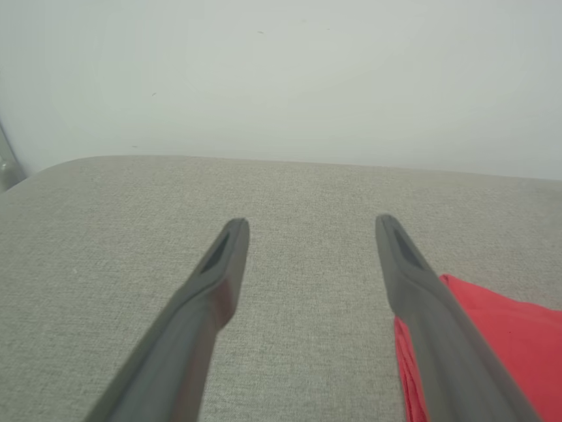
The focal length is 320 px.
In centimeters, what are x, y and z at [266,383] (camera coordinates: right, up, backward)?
(-0.9, -10.8, -20.6)

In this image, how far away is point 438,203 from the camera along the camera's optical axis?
0.366 metres

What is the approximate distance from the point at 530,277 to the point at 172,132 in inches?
26.11

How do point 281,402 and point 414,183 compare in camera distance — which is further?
point 414,183

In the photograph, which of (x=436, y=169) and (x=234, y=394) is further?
(x=436, y=169)

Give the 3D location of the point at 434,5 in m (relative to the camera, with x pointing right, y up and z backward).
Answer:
(0.258, 0.350, -0.494)

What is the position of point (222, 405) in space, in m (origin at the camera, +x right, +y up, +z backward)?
(-0.035, -0.116, -0.198)

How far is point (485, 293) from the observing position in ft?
0.774

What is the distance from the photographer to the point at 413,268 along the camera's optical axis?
0.259ft

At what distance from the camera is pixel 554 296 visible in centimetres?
24.1

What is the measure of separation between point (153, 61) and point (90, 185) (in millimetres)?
310

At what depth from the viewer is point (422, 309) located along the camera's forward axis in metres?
0.069

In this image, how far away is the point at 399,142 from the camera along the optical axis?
2.068 feet

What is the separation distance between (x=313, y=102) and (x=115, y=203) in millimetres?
393

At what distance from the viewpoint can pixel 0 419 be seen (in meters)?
0.199

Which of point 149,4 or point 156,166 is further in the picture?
point 149,4

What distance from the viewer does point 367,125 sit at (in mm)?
621

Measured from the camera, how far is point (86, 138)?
0.731 metres

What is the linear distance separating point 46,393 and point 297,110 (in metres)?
0.548

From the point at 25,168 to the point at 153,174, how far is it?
543 mm

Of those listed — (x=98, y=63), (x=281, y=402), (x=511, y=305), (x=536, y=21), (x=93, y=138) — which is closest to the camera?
(x=281, y=402)

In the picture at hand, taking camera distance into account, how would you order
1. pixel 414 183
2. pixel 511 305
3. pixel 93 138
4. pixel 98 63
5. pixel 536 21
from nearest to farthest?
pixel 511 305
pixel 414 183
pixel 536 21
pixel 98 63
pixel 93 138

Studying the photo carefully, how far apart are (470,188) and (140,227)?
0.409 meters
